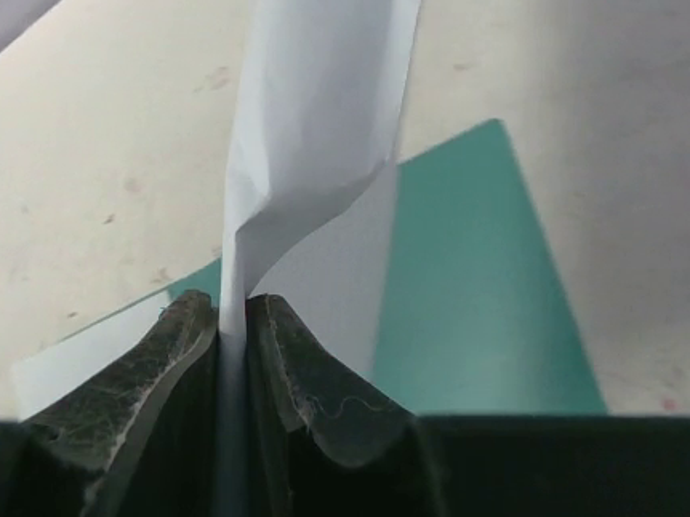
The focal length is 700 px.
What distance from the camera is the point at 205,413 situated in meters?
0.109

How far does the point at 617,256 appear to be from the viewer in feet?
1.113

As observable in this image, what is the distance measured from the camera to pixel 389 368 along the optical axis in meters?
0.398

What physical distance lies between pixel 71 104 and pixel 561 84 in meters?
0.484

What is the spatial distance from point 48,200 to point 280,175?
589 mm

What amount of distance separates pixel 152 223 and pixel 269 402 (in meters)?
0.481

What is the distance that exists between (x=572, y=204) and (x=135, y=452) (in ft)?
1.048

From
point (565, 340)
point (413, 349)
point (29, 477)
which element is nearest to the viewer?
point (29, 477)

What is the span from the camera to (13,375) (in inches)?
25.06

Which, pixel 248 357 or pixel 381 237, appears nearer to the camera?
pixel 248 357

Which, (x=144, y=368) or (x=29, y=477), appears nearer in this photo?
(x=29, y=477)

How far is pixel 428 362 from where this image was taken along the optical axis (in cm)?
38.5

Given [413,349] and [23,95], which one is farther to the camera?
[23,95]

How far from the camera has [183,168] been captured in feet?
1.757

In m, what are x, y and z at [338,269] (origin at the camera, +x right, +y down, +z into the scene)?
(-0.005, 0.006, 0.424)

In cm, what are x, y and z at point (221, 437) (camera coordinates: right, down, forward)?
(-2.1, 3.0, 11.7)

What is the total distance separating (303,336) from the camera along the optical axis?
11.1cm

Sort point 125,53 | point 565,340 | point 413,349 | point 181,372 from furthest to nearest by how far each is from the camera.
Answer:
point 125,53 > point 413,349 > point 565,340 > point 181,372

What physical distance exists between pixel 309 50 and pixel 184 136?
42.1 centimetres

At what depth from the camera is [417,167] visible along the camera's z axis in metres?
0.409

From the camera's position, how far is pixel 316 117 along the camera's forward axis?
0.459 ft

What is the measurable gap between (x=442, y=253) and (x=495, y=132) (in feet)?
0.233

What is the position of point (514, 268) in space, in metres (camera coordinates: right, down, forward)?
(0.084, 0.004, 0.366)
